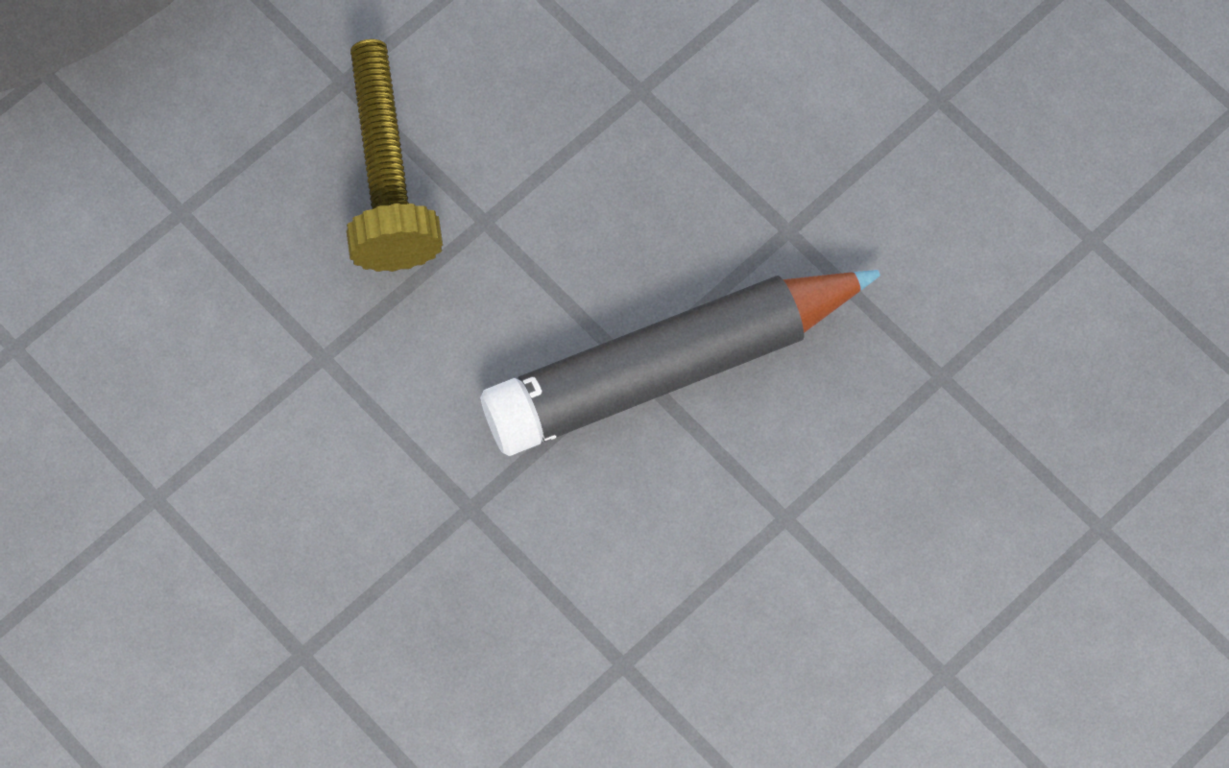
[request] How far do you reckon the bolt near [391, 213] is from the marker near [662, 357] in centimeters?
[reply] 6.2 cm
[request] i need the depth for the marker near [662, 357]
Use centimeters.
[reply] 62.0 cm
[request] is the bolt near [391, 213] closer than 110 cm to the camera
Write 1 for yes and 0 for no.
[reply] 1
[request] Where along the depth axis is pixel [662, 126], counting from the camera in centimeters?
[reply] 65.5 cm
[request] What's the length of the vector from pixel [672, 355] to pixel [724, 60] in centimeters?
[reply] 7.6 cm
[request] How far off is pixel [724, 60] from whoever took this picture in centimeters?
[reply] 66.1 cm
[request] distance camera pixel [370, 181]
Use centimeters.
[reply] 63.8 cm
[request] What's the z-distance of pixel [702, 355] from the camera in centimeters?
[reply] 62.2 cm
